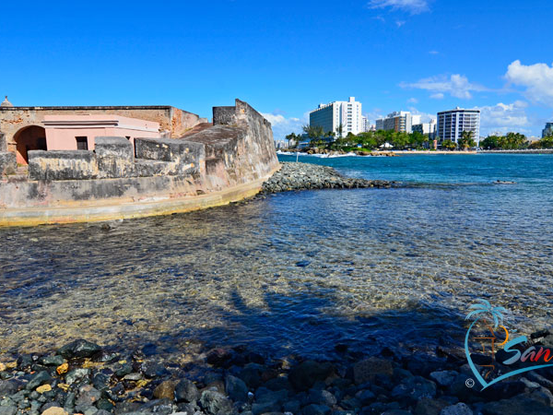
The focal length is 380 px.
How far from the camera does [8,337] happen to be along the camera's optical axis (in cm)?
470

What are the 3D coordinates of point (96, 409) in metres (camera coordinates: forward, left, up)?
(3.34, 1.50, -1.69)

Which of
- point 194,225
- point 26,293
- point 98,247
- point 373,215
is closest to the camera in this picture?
point 26,293

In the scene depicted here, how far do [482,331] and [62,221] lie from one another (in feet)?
36.5

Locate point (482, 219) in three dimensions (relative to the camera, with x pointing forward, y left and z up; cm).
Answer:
(1218, -690, -39)

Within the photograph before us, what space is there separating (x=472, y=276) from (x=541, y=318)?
1.75 m

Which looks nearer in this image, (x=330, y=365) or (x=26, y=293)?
(x=330, y=365)

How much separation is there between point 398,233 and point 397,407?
7.52 metres

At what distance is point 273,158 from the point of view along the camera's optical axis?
113ft

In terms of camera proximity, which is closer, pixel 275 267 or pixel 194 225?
pixel 275 267

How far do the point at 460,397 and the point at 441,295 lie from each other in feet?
8.63

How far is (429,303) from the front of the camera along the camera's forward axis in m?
5.26

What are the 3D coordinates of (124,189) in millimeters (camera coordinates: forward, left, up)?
(12646, 4798, 573)

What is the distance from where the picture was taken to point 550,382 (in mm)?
3160

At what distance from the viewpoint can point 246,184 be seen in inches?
749

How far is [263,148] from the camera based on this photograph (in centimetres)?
2730

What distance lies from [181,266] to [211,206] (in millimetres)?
7299

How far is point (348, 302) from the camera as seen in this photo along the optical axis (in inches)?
214

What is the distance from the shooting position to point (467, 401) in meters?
3.04

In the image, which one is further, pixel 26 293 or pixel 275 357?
pixel 26 293

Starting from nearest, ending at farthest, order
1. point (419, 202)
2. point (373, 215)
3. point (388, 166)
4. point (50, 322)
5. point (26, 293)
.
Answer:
point (50, 322), point (26, 293), point (373, 215), point (419, 202), point (388, 166)

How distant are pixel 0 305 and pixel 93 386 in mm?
2924

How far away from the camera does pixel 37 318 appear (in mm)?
5203
